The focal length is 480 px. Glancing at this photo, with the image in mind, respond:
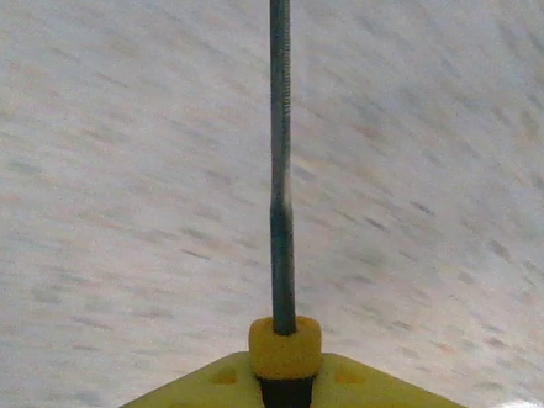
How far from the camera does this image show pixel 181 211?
12.7 cm

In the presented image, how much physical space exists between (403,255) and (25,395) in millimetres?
115

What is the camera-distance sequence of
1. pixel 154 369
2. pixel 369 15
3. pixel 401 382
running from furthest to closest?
pixel 154 369 > pixel 369 15 > pixel 401 382

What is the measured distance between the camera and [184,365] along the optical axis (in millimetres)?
133

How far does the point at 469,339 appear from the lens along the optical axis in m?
0.121

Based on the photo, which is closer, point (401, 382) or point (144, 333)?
point (401, 382)

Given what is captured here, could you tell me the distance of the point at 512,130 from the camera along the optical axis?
11.3 cm

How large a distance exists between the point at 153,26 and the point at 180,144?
3.0 cm

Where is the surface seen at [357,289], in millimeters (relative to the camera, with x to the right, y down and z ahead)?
(22, 22, 124)

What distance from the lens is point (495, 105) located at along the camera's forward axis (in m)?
0.113

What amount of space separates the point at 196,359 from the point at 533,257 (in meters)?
0.091

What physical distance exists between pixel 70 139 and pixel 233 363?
7.8cm

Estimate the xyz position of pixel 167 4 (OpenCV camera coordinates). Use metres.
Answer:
(-0.026, -0.050, 0.120)

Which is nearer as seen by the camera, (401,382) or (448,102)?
(401,382)

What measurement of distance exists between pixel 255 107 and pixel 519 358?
0.092 meters

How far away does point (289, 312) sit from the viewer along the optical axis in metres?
0.086

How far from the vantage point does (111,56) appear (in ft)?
0.406

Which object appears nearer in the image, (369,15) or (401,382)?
(401,382)

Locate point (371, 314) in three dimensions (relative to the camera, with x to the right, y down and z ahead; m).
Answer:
(0.026, 0.029, 0.124)

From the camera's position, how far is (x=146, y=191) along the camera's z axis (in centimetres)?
12.8

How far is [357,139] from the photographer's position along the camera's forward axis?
11.8 cm

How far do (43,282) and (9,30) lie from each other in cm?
6.9

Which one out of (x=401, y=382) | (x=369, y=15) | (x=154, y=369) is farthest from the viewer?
(x=154, y=369)
